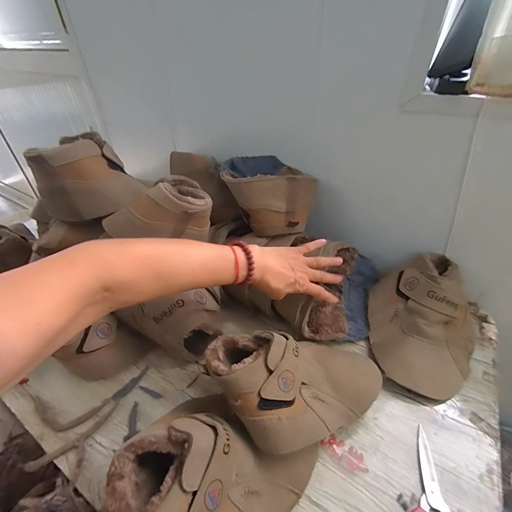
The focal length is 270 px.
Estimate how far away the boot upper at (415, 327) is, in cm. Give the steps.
Opposite edges: (433, 253), (433, 400)
True size: about 25.4 cm
Apparent size = 400 - 253 = 147 px
Depth = focal length * true size / apparent size = 270 * 25.4 / 147 = 46.7 cm
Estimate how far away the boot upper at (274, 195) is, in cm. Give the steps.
Opposite edges: (221, 179), (317, 179)
True size: about 20.1 cm
Apparent size = 317 - 221 = 96 px
Depth = focal length * true size / apparent size = 270 * 20.1 / 96 = 56.5 cm
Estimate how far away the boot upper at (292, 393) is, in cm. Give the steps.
Opposite edges: (209, 374), (381, 374)
True size: about 24.1 cm
Apparent size = 381 - 209 = 172 px
Depth = focal length * true size / apparent size = 270 * 24.1 / 172 = 37.8 cm
